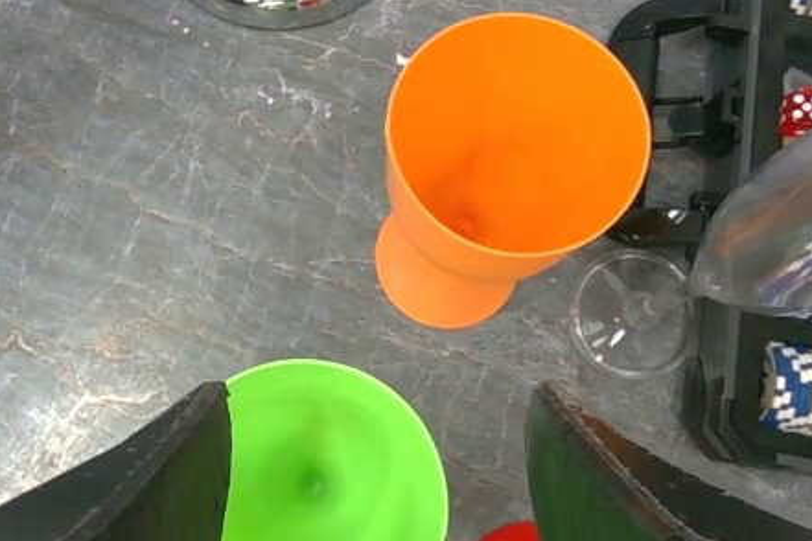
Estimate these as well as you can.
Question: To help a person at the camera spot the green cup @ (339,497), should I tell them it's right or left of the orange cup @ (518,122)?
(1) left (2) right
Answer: 1

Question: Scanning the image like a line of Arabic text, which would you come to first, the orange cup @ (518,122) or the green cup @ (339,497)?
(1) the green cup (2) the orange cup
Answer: 2

